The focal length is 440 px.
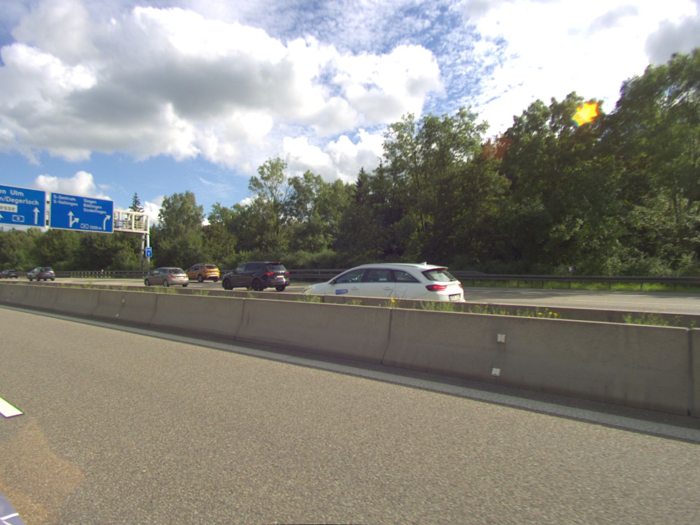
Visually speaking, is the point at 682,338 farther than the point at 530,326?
No

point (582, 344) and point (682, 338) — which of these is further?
point (582, 344)

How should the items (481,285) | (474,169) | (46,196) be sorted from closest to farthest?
(481,285), (474,169), (46,196)

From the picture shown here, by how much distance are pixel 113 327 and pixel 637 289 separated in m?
23.1

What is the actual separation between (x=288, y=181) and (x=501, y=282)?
4270 centimetres

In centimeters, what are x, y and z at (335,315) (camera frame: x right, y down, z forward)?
(-25, 86, 730)

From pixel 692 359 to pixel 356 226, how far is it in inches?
1415

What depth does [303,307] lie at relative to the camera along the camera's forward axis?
778cm

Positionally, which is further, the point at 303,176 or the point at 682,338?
the point at 303,176

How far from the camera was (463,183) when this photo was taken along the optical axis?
39.1m

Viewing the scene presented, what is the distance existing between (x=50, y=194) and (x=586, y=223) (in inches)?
2207

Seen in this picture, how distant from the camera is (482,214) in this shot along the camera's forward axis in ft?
130

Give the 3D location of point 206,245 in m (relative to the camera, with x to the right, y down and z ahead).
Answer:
(-19.27, -2.19, 57.35)

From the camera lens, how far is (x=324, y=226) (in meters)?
49.5

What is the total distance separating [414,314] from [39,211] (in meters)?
55.7

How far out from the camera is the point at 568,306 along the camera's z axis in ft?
21.3

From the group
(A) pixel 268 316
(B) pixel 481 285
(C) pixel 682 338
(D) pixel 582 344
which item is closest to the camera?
(C) pixel 682 338

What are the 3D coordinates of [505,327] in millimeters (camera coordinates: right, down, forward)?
(1958, 788, 5656)

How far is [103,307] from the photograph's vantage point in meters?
12.6

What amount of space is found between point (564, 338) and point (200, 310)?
7335mm

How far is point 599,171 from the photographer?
2967cm

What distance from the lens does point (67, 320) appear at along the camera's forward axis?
1231cm

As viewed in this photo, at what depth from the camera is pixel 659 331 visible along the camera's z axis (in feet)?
15.6
